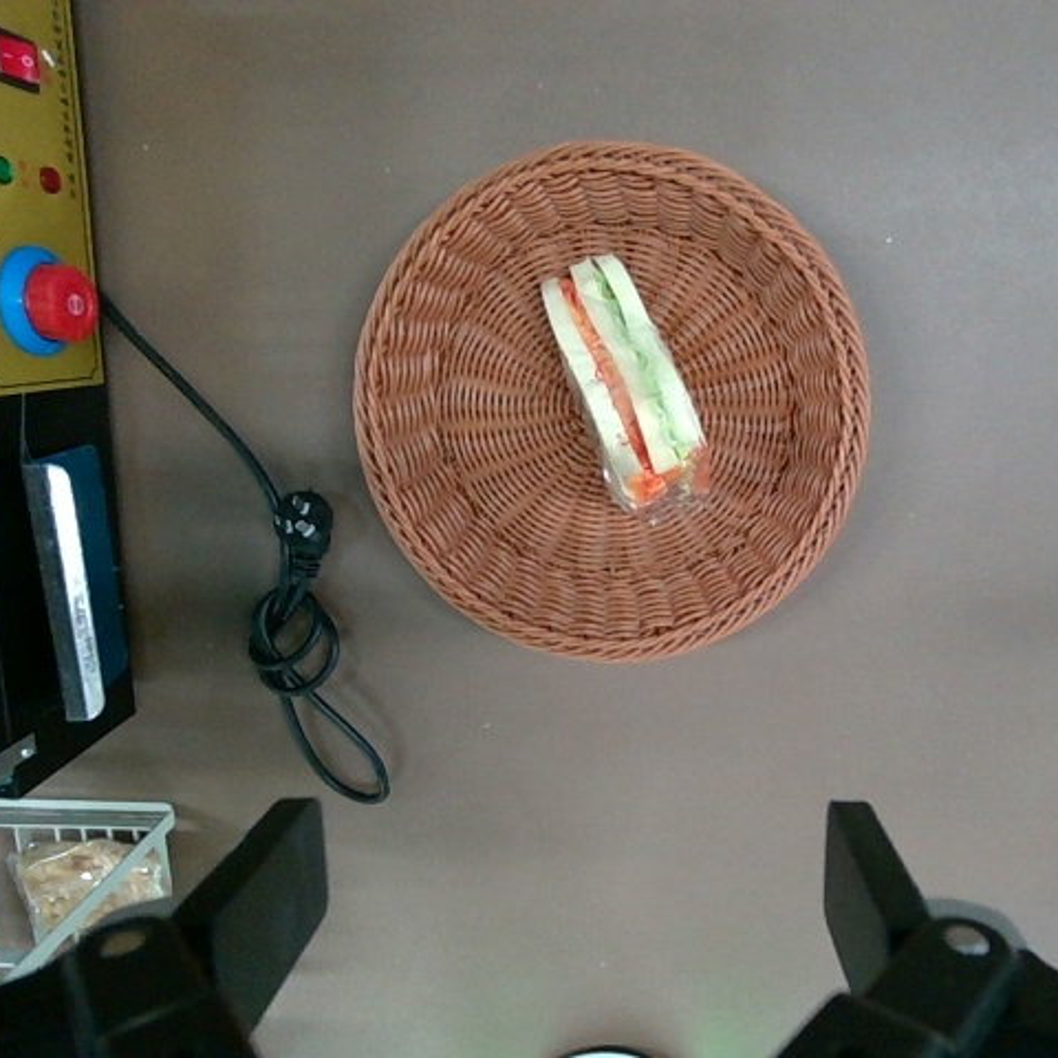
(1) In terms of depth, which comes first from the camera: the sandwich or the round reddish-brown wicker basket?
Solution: the sandwich
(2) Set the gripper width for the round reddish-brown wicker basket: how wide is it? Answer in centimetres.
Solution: 29.2 cm
